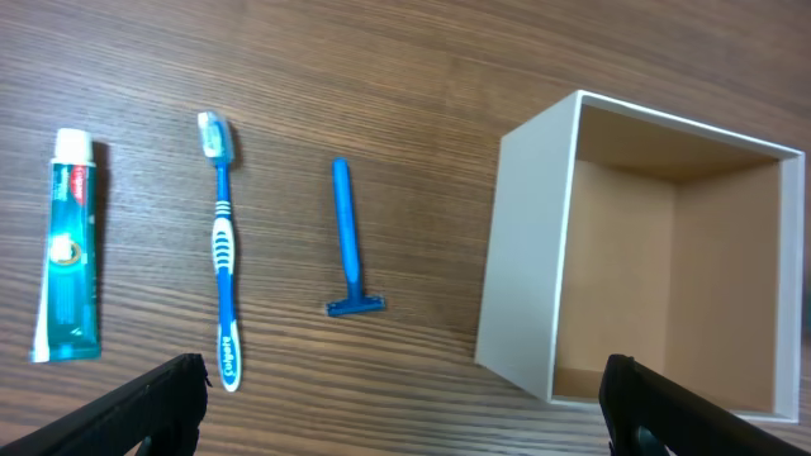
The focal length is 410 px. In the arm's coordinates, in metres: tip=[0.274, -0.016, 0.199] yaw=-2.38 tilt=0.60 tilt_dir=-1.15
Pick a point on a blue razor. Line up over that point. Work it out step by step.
Blue razor: pixel (359, 303)
Going straight down, the gripper lands at: (340, 305)
Offset right in the picture: about 0.013 m
Offset up in the picture: about 0.002 m
Picture right, in the arm's axes = (cos(yaw), sin(yaw)) = (cos(-2.38), sin(-2.38)) = (-0.724, -0.690)
Picture up, in the arm's axes = (-sin(yaw), cos(yaw)) = (0.690, -0.724)
Move = offset right * picture right + offset up * picture up = 0.013 * (-0.724, -0.690) + 0.002 * (0.690, -0.724) = (-0.008, -0.010) m
Goal = tip + move = (0.274, -0.016) + (-0.008, -0.010) = (0.266, -0.026) m
Distance to move = sqrt((-0.008)^2 + (-0.010)^2) = 0.013 m
Lined up before the move (within 0.02 m)? 0.013 < 0.02, so yes
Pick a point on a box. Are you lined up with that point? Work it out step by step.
Box: pixel (646, 251)
Going straight down, the gripper lands at: (340, 305)
Offset right in the picture: about 0.273 m
Offset up in the picture: about 0.045 m
Picture right, in the arm's axes = (cos(yaw), sin(yaw)) = (cos(-2.38), sin(-2.38)) = (-0.724, -0.690)
Picture up, in the arm's axes = (-sin(yaw), cos(yaw)) = (0.690, -0.724)
Move = offset right * picture right + offset up * picture up = 0.273 * (-0.724, -0.690) + 0.045 * (0.690, -0.724) = (-0.167, -0.221) m
Goal = tip + move = (0.274, -0.016) + (-0.167, -0.221) = (0.107, -0.237) m
Distance to move = sqrt((-0.167)^2 + (-0.221)^2) = 0.277 m
Lined up (within 0.02 m)? 0.277 >= 0.02, so no
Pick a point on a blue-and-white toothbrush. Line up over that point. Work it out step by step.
Blue-and-white toothbrush: pixel (212, 124)
Going straight down, the gripper lands at: (340, 305)
Offset right in the picture: about -0.090 m
Offset up in the picture: about 0.122 m
Picture right, in the arm's axes = (cos(yaw), sin(yaw)) = (cos(-2.38), sin(-2.38)) = (-0.724, -0.690)
Picture up, in the arm's axes = (-sin(yaw), cos(yaw)) = (0.690, -0.724)
Move = offset right * picture right + offset up * picture up = -0.090 * (-0.724, -0.690) + 0.122 * (0.690, -0.724) = (0.149, -0.026) m
Goal = tip + move = (0.274, -0.016) + (0.149, -0.026) = (0.423, -0.042) m
Distance to move = sqrt(0.149^2 + (-0.026)^2) = 0.151 m
Lined up before the move (within 0.02 m)? 0.151 >= 0.02, so no
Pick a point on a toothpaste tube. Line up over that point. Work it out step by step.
Toothpaste tube: pixel (66, 333)
Going straight down, the gripper lands at: (340, 305)
Offset right in the picture: about -0.169 m
Offset up in the picture: about -0.015 m
Picture right, in the arm's axes = (cos(yaw), sin(yaw)) = (cos(-2.38), sin(-2.38)) = (-0.724, -0.690)
Picture up, in the arm's axes = (-sin(yaw), cos(yaw)) = (0.690, -0.724)
Move = offset right * picture right + offset up * picture up = -0.169 * (-0.724, -0.690) + (-0.015) * (0.690, -0.724) = (0.112, 0.127) m
Goal = tip + move = (0.274, -0.016) + (0.112, 0.127) = (0.386, 0.111) m
Distance to move = sqrt(0.112^2 + 0.127^2) = 0.169 m
Lined up before the move (within 0.02 m)? 0.169 >= 0.02, so no
